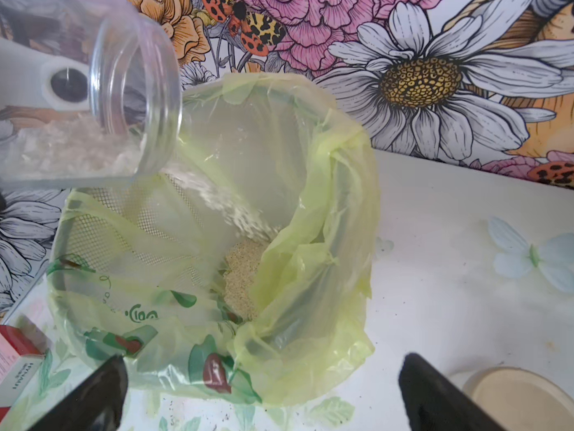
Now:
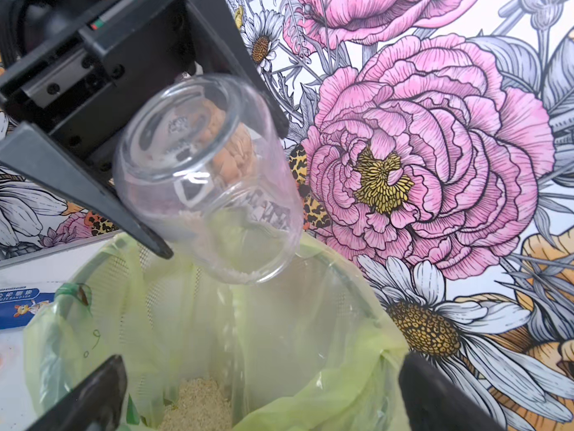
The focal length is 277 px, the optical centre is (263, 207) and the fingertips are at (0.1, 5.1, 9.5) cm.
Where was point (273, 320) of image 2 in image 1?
[255, 170]
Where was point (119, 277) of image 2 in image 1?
[96, 228]
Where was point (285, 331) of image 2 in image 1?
[270, 172]
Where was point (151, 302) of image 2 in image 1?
[148, 222]
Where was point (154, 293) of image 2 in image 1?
[146, 215]
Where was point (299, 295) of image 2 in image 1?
[263, 136]
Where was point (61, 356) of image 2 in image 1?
[73, 316]
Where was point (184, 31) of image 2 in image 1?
out of view
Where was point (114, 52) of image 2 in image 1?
out of view
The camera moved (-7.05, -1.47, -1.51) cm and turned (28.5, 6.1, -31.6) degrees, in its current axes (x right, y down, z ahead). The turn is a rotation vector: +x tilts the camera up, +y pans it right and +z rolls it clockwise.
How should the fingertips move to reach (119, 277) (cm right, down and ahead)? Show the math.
In image 1: (96, 228)
Lens distortion: small
With the camera's turn undone = (96, 228) rotated by (-28.5, -6.1, 31.6) degrees = (13, 259)
Shift in x = 13 − 119 = -106 px
Pixels from centre = 13 − 263 = -250 px
Depth = (focal length × move right − pixels from centre × move ahead) ÷ shift = (277 × (-7.05) − (-250) × (-1.51)) ÷ (-106) = (-1952.85 − 377.5) ÷ (-106) = -2330.35 ÷ (-106) = 22.0 cm
Right of the camera ≈ -11.5 cm
Down from the camera ≈ 5.2 cm
Offset = (right, down, depth) − fingertips = (-11.5, 5.2, 22.0) − (0.1, 5.1, 9.5) = (-11.6, 0.1, 12.5) cm
Is that point where the fingertips would close? no
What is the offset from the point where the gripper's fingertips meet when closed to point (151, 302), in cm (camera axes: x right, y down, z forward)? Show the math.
In image 1: (148, 222)
Lens distortion: small
With the camera's turn undone = (148, 222) rotated by (-28.5, -6.1, 31.6) degrees = (69, 286)
Shift in x = 69 − 151 = -82 px
Pixels from centre = 69 − 263 = -194 px
Depth = (focal length × move right − pixels from centre × move ahead) ÷ shift = (277 × (-7.05) − (-194) × (-1.51)) ÷ (-82) = (-1952.85 − 292.94) ÷ (-82) = -2245.79 ÷ (-82) = 27.4 cm
Right of the camera ≈ -11.0 cm
Down from the camera ≈ 8.7 cm
Offset = (right, down, depth) − fingertips = (-11.0, 8.7, 27.4) − (0.1, 5.1, 9.5) = (-11.1, 3.6, 17.9) cm
Is that point where the fingertips would close? no
